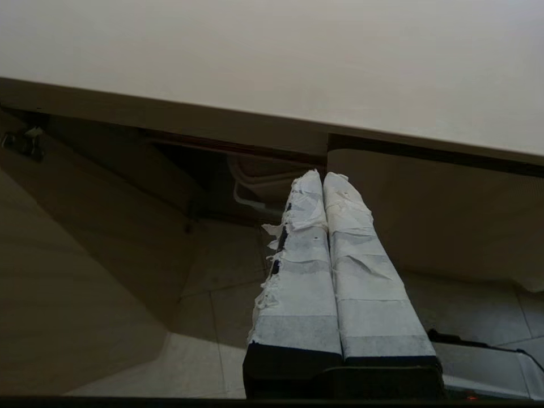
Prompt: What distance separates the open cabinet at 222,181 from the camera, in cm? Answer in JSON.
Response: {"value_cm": 113}

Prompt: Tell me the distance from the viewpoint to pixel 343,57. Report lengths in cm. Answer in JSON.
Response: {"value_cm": 29}

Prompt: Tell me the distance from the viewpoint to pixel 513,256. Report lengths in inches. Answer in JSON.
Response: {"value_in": 23}

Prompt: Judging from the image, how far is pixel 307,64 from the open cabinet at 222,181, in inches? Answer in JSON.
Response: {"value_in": 34}

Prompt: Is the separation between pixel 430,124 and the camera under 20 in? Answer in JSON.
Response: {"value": true}

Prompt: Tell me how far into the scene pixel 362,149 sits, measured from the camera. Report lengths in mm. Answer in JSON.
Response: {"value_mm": 300}

